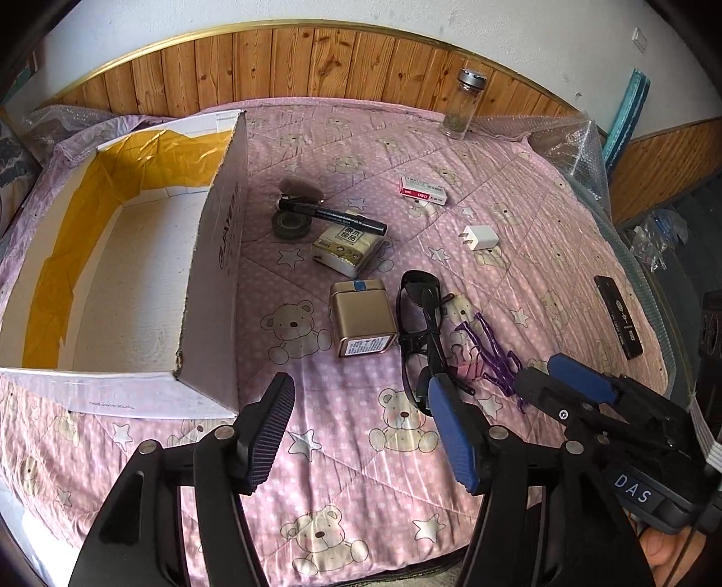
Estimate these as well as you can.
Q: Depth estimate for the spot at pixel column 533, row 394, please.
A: 13.0cm
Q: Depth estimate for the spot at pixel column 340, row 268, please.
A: 28.5cm
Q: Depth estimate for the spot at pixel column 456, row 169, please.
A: 45.9cm
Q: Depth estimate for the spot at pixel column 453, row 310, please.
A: 29.0cm
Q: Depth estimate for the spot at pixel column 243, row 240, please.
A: 29.4cm
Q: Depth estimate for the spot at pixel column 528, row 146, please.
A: 61.3cm
